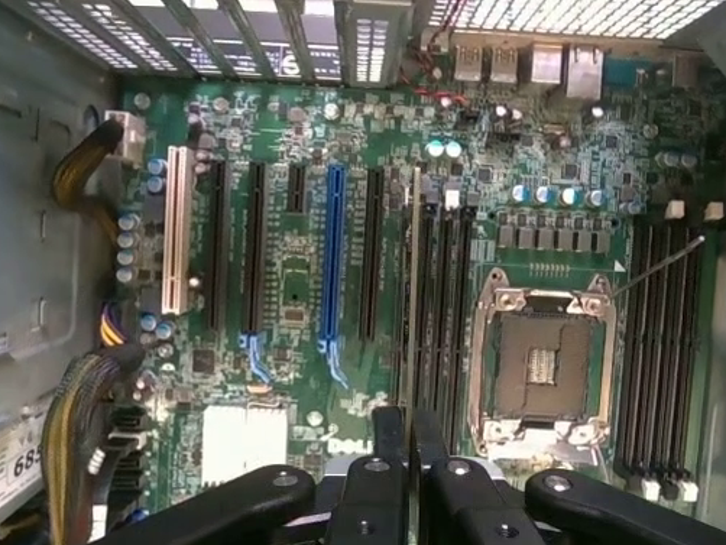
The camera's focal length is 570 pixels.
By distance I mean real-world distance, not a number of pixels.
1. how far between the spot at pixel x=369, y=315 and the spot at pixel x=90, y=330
It comes to 0.143 metres.
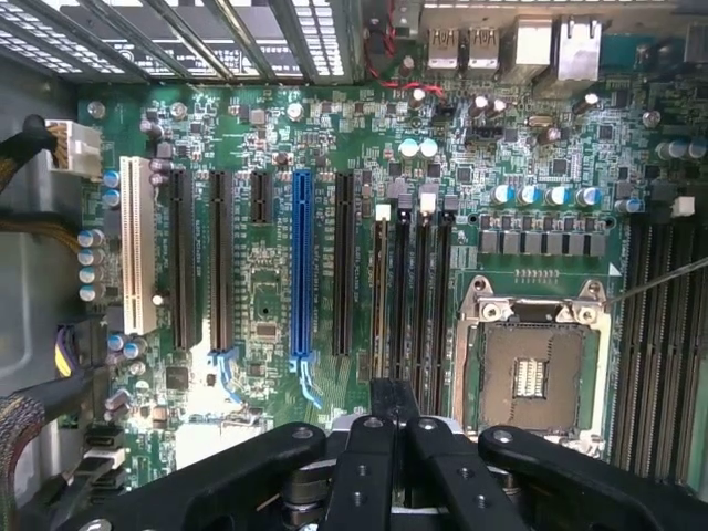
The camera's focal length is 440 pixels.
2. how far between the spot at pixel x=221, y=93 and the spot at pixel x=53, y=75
It comes to 0.077 metres.
